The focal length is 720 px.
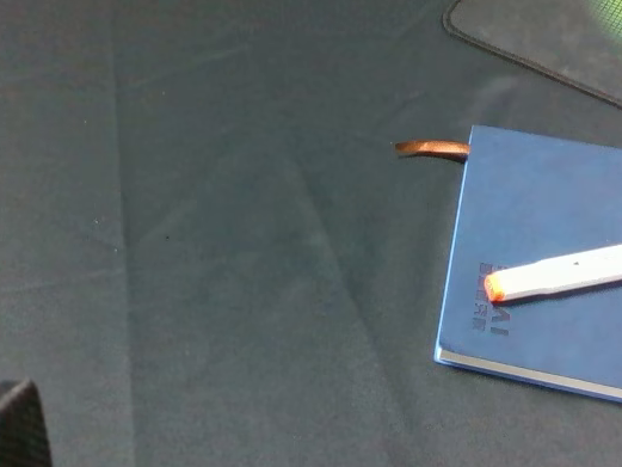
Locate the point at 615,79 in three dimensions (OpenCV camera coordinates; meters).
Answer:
(0.197, -0.100, 0.473)

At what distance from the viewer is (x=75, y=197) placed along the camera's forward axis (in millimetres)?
426

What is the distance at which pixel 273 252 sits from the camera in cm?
40.3

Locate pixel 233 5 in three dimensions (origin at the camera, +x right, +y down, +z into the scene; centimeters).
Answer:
(-5.5, -16.2, 52.0)

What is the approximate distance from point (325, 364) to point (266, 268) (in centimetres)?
6.6

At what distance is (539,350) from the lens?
0.356 meters

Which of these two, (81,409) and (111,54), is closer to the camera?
(81,409)

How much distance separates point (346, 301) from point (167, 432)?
11.2 cm

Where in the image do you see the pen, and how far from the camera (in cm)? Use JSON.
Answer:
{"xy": [592, 268], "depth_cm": 36.8}

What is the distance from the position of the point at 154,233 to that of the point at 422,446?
187mm

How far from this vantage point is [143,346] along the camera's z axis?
0.373m

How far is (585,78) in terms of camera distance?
473mm

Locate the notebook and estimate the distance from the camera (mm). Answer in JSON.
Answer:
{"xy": [574, 194], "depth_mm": 407}

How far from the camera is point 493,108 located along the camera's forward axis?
462 mm

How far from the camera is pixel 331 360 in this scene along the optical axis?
0.367m

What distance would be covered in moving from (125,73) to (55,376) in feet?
0.699

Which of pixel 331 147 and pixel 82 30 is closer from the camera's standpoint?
pixel 331 147

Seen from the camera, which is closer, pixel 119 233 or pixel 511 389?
pixel 511 389

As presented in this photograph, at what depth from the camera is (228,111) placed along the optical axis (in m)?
0.463
